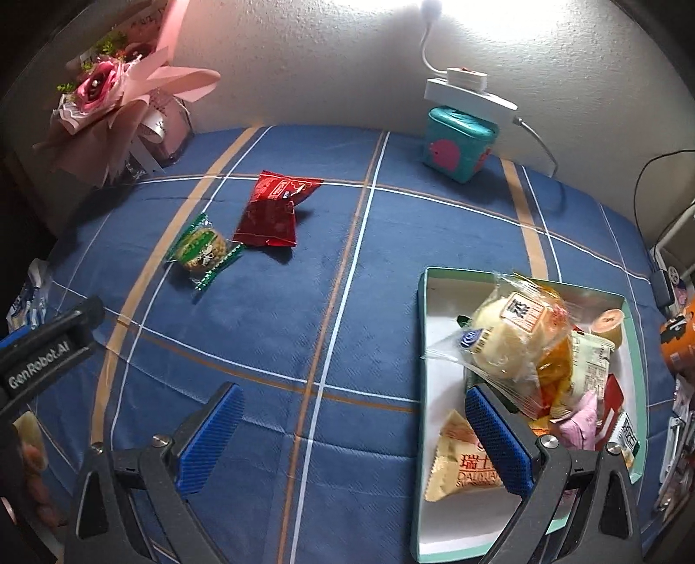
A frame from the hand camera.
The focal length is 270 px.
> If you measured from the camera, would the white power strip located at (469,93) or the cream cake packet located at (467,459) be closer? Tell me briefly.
The cream cake packet is nearer the lens.
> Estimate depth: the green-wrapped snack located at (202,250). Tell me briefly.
About 233mm from the camera.
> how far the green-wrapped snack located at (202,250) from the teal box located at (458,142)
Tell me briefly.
That's roughly 310mm.
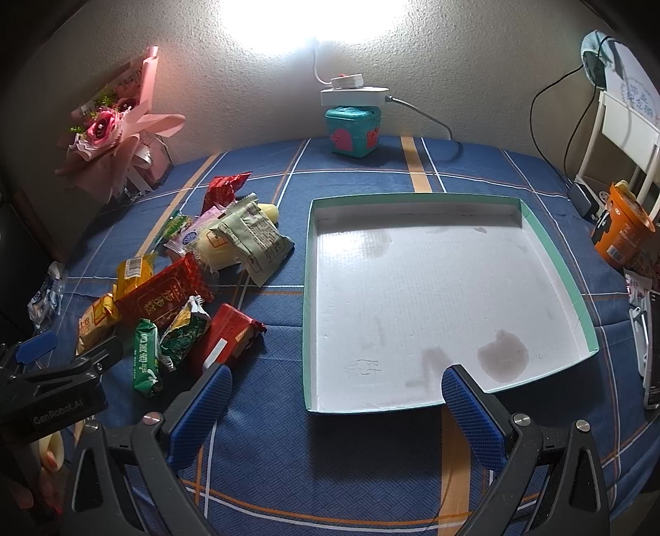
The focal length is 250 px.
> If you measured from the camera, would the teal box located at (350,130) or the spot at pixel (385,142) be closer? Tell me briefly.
The teal box located at (350,130) is nearer the lens.
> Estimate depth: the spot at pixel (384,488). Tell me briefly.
About 147mm from the camera.
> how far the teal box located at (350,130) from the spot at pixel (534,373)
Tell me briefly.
That's roughly 421mm.
